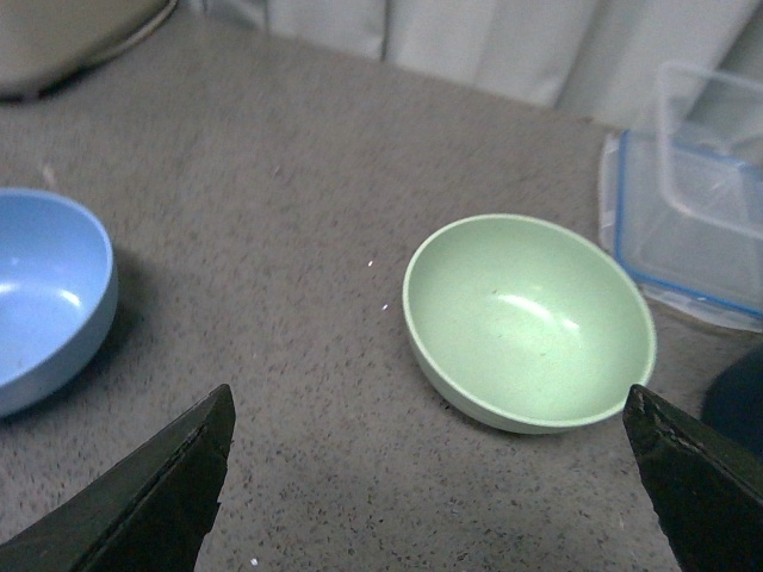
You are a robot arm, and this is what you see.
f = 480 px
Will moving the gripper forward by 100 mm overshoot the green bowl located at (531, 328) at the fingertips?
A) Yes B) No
B
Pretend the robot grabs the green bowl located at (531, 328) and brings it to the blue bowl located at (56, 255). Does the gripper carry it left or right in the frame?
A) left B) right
A
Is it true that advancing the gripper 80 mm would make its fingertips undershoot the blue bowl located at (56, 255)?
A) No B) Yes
B
